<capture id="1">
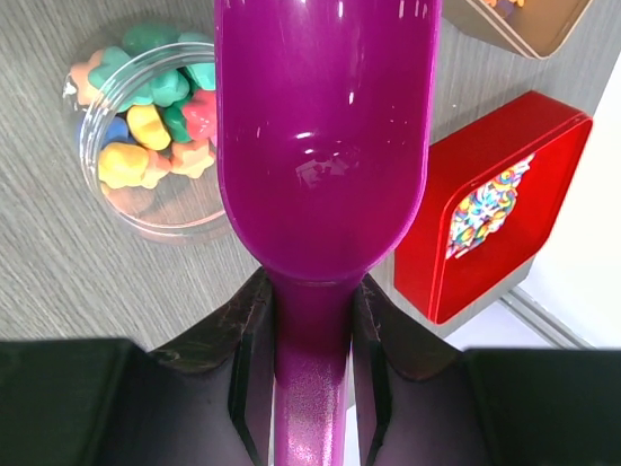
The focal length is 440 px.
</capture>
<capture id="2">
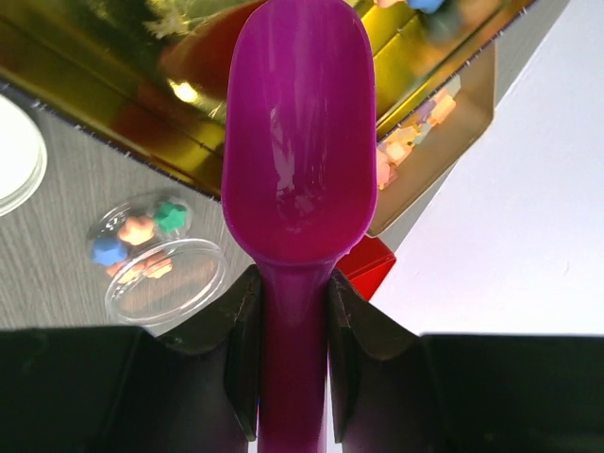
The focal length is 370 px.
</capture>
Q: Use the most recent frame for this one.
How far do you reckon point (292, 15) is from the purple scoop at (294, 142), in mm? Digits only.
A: 40
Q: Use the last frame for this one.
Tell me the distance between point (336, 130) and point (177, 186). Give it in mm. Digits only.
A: 184
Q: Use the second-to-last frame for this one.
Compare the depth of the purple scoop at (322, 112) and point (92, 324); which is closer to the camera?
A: purple scoop at (322, 112)
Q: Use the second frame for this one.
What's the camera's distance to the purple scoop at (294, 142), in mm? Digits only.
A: 114
